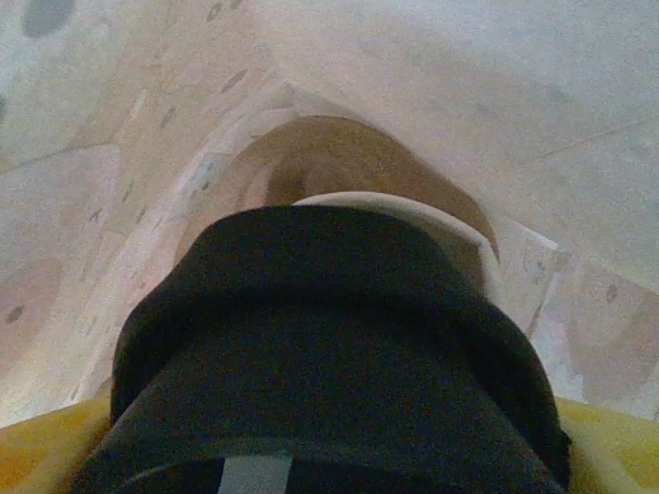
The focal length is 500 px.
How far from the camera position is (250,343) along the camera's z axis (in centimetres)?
7.5

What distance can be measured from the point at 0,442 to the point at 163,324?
0.092ft

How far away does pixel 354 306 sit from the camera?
0.082 meters

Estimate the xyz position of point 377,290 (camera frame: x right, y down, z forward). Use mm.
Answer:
(8, 7, 80)

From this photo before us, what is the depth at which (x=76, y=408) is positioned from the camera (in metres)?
0.083

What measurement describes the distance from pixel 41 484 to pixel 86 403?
24 mm

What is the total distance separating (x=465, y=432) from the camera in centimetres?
6.3

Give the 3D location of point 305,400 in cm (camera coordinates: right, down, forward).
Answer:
(-0.3, 1.9, 6.4)

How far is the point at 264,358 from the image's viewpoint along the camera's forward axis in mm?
71

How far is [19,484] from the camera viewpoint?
0.203 feet

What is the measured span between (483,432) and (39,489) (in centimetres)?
5.6

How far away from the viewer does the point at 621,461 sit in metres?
0.069

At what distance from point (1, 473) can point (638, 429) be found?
0.304ft

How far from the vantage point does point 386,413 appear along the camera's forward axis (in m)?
0.064

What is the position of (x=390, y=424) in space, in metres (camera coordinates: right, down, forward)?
(0.008, 0.022, 0.063)

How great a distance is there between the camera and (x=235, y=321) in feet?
0.263
